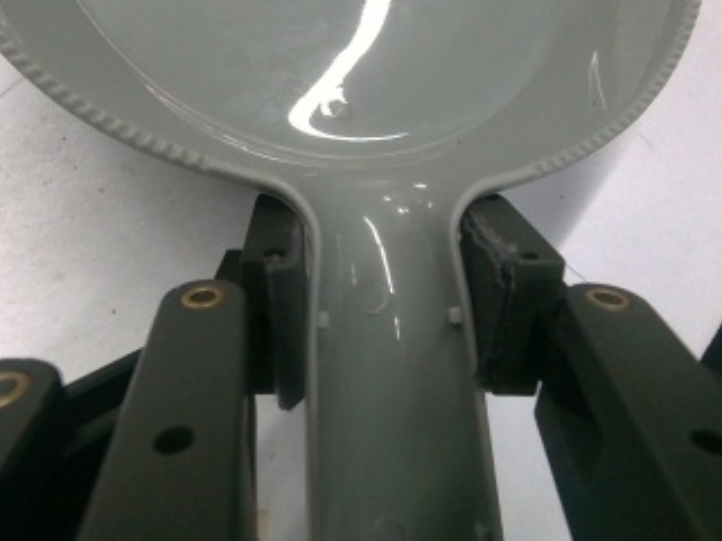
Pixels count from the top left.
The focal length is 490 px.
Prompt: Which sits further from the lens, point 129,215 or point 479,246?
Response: point 129,215

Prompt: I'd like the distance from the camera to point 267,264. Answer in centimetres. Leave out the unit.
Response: 7.7

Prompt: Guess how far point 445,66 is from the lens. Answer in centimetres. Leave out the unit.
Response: 12.0

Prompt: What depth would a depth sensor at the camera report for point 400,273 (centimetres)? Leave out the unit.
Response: 9.0

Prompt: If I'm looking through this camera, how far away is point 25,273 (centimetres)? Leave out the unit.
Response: 11.9

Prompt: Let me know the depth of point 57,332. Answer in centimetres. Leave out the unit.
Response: 11.7

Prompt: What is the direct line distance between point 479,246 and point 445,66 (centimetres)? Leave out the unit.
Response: 5.6

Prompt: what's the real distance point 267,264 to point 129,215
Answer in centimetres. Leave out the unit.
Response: 6.9

